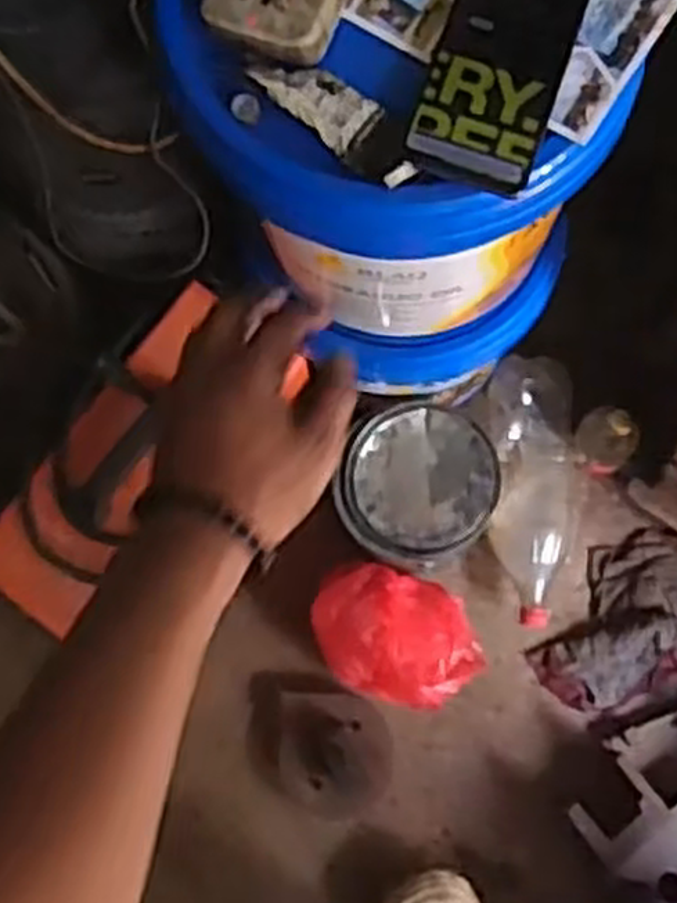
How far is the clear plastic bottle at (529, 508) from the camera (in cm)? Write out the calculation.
Opposite edges: (534, 357), (534, 629)
Real size ≈ 32.3 cm
Apparent size = 629 − 357 = 272 px
Focal length ≈ 1080 px
Distance from the camera = focal length × real size ÷ apparent size = 1080 × 32.3 ÷ 272 = 128.2 cm
